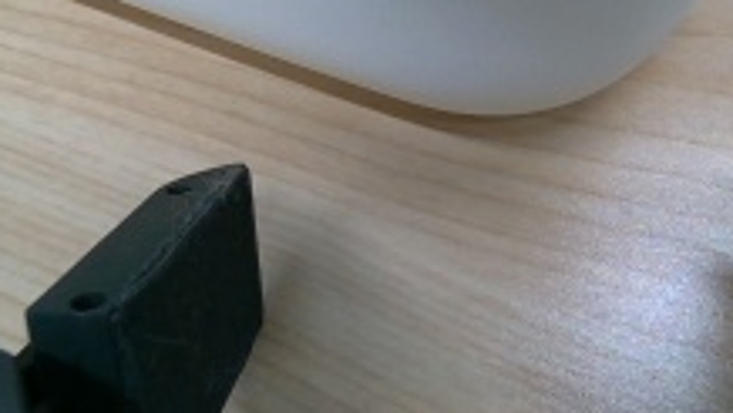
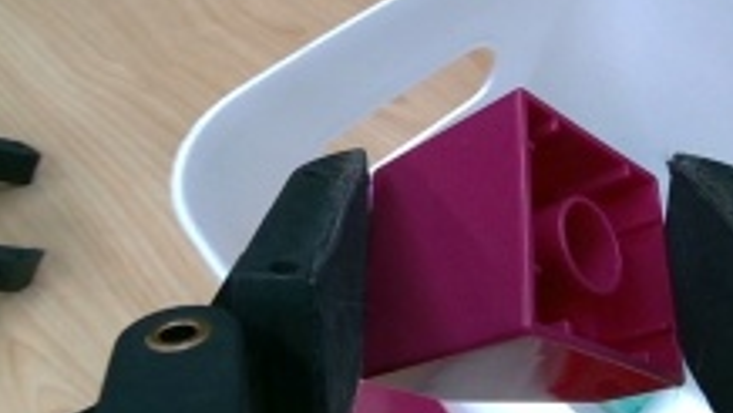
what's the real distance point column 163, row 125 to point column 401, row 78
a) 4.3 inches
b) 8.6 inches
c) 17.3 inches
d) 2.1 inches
b
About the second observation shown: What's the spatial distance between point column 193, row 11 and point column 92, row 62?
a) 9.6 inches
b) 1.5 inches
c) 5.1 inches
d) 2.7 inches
d
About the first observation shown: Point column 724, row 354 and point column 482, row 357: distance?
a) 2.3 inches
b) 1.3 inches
b
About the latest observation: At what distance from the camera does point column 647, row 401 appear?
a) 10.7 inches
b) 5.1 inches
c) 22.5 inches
a
